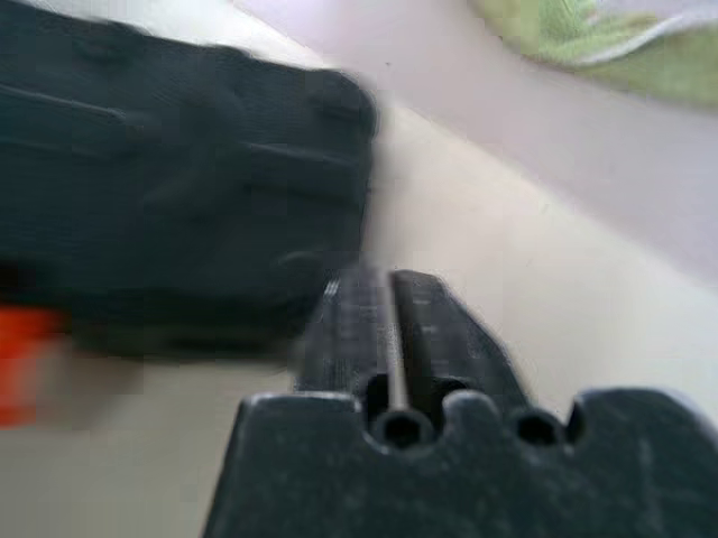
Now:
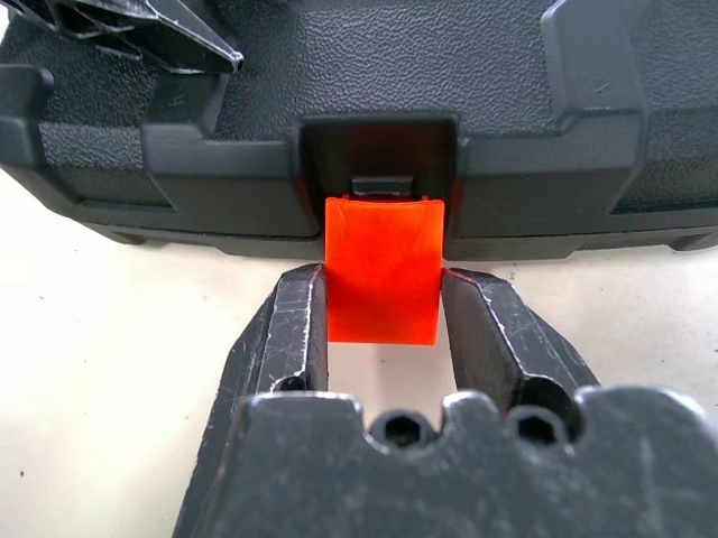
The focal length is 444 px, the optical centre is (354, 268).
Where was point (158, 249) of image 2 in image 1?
out of view
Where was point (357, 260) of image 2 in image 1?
out of view
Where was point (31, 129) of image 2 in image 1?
out of view
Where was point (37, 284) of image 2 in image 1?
out of view
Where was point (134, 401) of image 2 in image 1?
out of view
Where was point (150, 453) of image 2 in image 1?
out of view
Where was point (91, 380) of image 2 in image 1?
out of view
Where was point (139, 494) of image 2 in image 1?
out of view
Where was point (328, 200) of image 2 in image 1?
out of view
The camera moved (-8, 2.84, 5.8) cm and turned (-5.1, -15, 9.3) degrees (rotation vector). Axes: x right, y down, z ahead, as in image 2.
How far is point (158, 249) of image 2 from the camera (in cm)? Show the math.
Match in image 1: out of view, so can't triangulate
Depth by eye ≈ 15.9 cm
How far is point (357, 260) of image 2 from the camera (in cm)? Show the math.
Match in image 1: out of view, so can't triangulate
Depth by eye ≈ 10.1 cm
